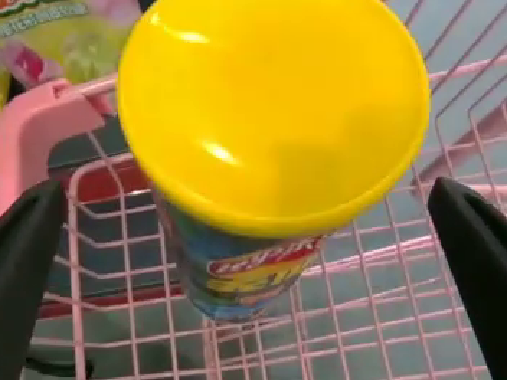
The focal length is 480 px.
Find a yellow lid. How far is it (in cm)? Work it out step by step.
Pixel: (272, 75)
Opposite edges: (118, 100), (428, 100)
Span in pixels = 428 - 118 = 310 px
True span ~ 7.0 cm
Distance from the camera = focal length * true span / span in pixels = 480 * 7.0 / 310 = 10.8 cm
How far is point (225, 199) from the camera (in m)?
0.10
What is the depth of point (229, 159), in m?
0.10
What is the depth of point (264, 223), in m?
0.10
